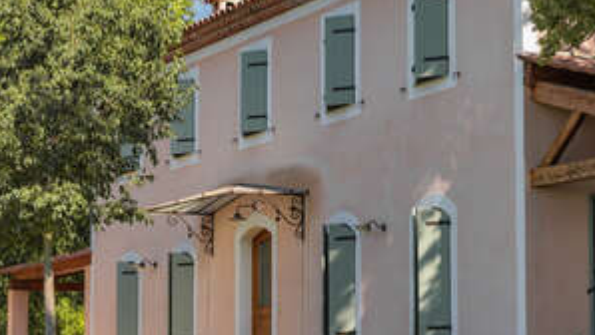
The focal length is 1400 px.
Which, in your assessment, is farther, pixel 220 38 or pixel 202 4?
pixel 202 4

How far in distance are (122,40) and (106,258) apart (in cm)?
1007

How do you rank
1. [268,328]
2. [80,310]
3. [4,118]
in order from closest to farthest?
[4,118], [268,328], [80,310]

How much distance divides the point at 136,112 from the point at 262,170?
16.4ft

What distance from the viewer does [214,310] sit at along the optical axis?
67.0 feet

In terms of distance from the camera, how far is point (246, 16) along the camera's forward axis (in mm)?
19852

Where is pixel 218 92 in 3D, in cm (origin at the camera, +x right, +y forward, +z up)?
(-118, 2080, 111)

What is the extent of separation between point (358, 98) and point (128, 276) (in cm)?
696

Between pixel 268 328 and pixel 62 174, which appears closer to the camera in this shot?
pixel 62 174

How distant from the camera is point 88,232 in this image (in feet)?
94.3

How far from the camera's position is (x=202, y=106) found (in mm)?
21269

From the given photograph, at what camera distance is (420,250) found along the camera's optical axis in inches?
625

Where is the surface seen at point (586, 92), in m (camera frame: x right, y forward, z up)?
(2.83, 13.72, 0.74)

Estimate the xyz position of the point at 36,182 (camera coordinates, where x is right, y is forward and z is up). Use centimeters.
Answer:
(-272, 1455, -16)

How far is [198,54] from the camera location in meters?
21.4

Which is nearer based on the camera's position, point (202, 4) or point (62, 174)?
point (62, 174)

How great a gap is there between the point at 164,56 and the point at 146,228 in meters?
7.76

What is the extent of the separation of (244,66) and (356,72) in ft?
8.90

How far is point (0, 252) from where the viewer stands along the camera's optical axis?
16.5m

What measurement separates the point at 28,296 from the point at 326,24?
1304 cm

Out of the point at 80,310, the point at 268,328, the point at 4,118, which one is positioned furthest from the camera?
the point at 80,310

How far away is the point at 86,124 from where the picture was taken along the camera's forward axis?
14.4m

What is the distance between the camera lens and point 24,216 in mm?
14345
